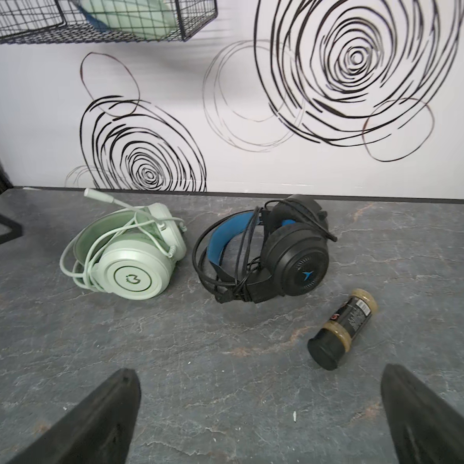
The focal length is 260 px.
Operator: The black headphones: nearer than 300 mm to the end effector's fingertips? Return a boolean.
Robot: True
Operator: Give the horizontal offset in the image from the fingertips to the small dark bottle. Answer in millimeters. Use a full sentence.
Robot: To line the gripper up with the small dark bottle, it needs to move 88 mm right.
Operator: The small dark bottle: still ahead of the fingertips after they advance 82 mm in the direction they face? Return a boolean.
Robot: True
